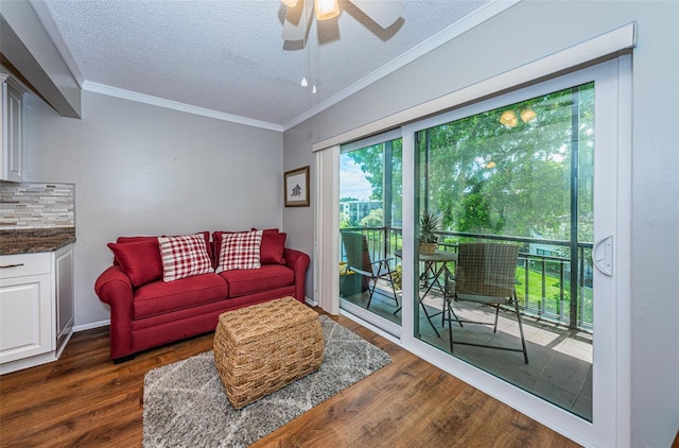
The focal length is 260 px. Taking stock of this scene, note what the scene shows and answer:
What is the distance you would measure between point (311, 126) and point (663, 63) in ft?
9.08

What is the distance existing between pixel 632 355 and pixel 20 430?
3061mm

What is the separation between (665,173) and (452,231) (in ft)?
3.43

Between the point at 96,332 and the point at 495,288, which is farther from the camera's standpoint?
the point at 96,332

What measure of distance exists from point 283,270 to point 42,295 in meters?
1.85

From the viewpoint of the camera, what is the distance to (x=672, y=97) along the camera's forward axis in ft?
3.34

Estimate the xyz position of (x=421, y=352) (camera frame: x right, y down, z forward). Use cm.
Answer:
(68, 106, 211)

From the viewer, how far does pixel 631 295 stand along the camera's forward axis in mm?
1132

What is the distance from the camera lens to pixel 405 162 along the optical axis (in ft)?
7.21

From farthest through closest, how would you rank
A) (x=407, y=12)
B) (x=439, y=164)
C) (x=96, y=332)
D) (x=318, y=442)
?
1. (x=96, y=332)
2. (x=439, y=164)
3. (x=407, y=12)
4. (x=318, y=442)

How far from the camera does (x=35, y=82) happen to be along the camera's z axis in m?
1.76

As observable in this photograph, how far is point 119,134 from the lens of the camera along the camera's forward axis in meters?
2.64

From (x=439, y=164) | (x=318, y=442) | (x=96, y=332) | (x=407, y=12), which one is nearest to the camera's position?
(x=318, y=442)

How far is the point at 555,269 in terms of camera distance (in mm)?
1478

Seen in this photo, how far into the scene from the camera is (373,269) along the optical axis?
2830mm

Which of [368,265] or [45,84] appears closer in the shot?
[45,84]

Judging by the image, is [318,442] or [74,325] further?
[74,325]

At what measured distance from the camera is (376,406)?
157 centimetres

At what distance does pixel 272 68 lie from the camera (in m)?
2.19

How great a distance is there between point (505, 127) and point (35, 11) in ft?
9.56

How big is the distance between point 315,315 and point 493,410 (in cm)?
123

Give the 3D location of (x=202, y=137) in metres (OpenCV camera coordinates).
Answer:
(-1.67, -1.05, 3.11)

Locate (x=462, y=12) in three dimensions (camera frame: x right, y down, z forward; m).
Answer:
(0.75, -1.30, 1.57)
